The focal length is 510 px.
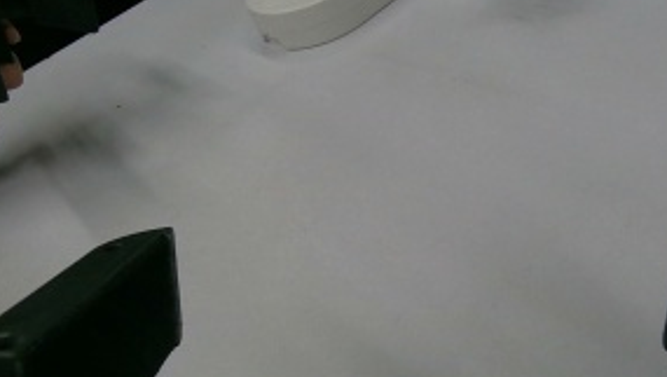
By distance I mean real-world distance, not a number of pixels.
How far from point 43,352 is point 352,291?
154mm

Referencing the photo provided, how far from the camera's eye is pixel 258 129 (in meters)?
0.317

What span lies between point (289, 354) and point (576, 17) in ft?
0.795

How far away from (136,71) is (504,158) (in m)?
0.333

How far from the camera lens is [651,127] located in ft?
0.693

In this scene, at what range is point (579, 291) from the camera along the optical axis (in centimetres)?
17.3

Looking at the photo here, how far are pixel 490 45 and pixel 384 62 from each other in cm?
6.5

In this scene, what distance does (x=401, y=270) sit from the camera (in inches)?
8.16

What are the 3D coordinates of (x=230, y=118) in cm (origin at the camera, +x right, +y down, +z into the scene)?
(-6.6, -4.6, 33.9)

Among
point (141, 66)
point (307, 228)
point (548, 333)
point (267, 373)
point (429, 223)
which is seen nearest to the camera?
point (548, 333)

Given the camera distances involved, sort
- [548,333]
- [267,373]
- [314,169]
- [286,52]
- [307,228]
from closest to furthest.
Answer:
[548,333]
[267,373]
[307,228]
[314,169]
[286,52]

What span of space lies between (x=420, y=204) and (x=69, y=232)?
0.697 ft

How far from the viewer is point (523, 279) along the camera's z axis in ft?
0.605

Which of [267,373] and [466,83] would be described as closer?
[267,373]

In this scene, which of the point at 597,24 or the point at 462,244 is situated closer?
the point at 462,244

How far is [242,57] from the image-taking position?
395 mm

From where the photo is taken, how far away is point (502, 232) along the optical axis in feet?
0.663

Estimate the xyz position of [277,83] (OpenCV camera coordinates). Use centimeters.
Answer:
(-3.7, -7.1, 34.9)

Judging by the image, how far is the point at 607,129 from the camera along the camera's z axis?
8.62 inches

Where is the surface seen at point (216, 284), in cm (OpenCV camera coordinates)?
(-5.4, 4.5, 23.9)

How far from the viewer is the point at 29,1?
12.79 inches

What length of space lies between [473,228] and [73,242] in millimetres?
228

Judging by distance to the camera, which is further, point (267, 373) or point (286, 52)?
point (286, 52)
